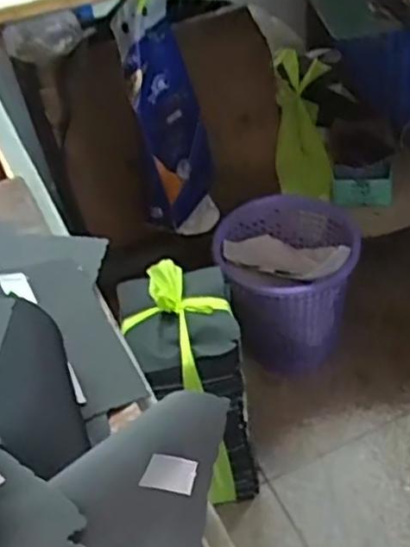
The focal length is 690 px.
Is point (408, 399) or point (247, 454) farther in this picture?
point (408, 399)

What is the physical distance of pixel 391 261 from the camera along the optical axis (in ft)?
5.122

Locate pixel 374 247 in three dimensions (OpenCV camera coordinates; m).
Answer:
(0.383, -0.059, 1.539)

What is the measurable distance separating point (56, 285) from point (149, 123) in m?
0.876

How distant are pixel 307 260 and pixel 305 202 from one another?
0.158 m

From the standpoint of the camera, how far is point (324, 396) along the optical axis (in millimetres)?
1451

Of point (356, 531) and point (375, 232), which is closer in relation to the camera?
point (356, 531)

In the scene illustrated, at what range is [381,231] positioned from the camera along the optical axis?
152.1 centimetres

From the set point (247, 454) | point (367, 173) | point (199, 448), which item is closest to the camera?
point (199, 448)

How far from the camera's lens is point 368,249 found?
5.075ft

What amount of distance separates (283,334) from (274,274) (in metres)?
0.165

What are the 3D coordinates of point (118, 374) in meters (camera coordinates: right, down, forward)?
(-0.062, 0.074, 0.507)

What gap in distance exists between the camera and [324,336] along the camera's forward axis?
1.430 metres

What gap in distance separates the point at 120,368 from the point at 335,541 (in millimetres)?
853

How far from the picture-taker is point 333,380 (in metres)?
1.454

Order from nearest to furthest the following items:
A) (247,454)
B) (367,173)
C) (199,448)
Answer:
(199,448), (247,454), (367,173)

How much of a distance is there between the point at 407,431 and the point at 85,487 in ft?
3.454

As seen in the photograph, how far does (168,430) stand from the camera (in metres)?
0.412

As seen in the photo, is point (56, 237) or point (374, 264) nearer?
point (56, 237)

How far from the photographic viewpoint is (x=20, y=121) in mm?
1388

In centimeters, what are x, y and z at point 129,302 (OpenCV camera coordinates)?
(-11.9, 4.9, 112.0)

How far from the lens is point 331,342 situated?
1441 mm

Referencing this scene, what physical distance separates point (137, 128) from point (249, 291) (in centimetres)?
37.9
